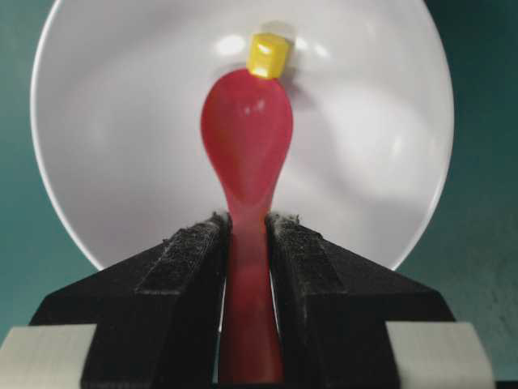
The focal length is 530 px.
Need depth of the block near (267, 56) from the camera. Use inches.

8.0 inches

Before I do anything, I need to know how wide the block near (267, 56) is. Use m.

0.016 metres

